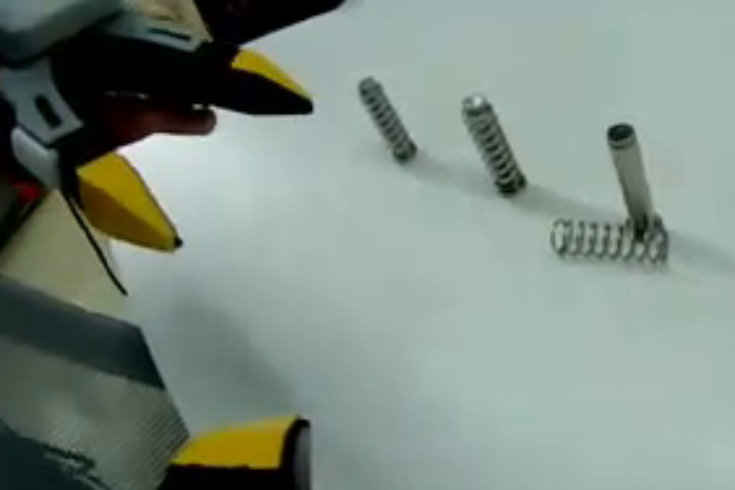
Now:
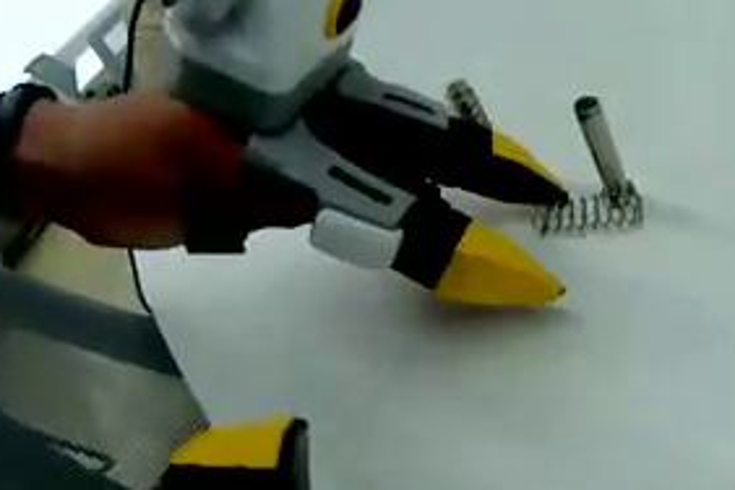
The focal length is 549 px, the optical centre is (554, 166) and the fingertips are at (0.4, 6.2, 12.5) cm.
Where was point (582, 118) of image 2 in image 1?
[615, 146]
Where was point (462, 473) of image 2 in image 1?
[465, 477]
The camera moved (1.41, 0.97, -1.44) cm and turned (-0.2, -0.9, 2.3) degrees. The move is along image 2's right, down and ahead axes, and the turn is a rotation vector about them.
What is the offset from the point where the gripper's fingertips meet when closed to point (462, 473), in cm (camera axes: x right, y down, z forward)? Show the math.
Same point in image 1: (465, 477)
Lens distortion: too large to triangulate
Depth by eye ≈ 18.4 cm
Right of the camera ≈ -3.5 cm
Down from the camera ≈ 11.7 cm
From the fingertips = (right, down, depth) − fingertips = (-3.5, 11.7, 18.4) − (0.4, 6.2, 12.5) = (-3.9, 5.5, 5.9) cm
Would the fingertips close on that exact spot? no
